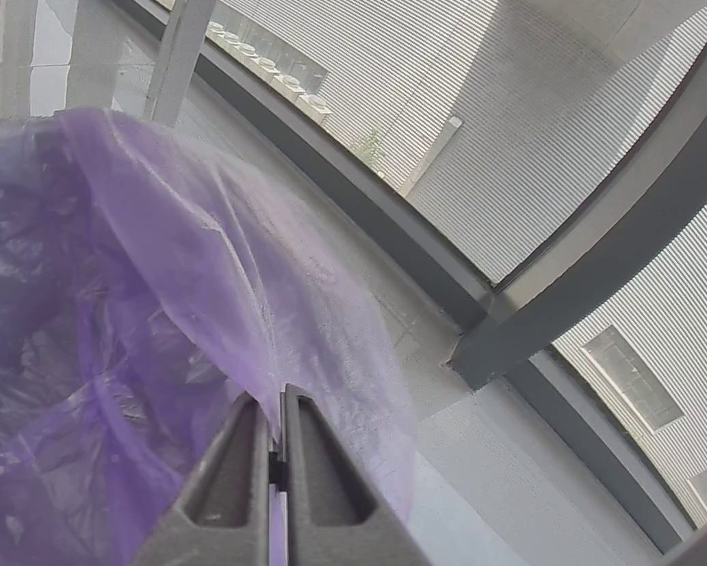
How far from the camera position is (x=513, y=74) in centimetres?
49.1

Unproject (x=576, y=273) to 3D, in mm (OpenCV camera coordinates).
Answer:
(276, -2, 419)

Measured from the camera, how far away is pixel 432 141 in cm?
60.1

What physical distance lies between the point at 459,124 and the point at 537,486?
584mm

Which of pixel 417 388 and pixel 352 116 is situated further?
pixel 352 116

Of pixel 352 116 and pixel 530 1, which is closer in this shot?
pixel 530 1

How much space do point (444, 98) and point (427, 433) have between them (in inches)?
20.16

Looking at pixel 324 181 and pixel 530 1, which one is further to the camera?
pixel 324 181

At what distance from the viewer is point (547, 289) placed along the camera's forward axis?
44.5cm

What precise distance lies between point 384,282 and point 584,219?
1.050 feet

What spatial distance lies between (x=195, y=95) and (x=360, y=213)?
0.444 meters

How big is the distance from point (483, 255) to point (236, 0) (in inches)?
31.46

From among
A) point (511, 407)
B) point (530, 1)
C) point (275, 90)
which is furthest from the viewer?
point (275, 90)

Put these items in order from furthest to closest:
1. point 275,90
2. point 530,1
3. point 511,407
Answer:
point 275,90 → point 511,407 → point 530,1

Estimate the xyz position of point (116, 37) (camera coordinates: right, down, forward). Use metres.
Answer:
(-0.581, -0.605, 0.618)

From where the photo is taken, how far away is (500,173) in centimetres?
56.8

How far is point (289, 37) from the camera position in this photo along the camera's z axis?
0.636 m

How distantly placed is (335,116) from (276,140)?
0.130 m

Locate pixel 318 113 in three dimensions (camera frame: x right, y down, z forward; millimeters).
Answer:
(-64, -349, 680)

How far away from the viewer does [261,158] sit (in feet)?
2.067

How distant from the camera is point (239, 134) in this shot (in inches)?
24.97

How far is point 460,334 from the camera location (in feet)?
2.038

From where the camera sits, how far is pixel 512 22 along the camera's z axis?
452 millimetres
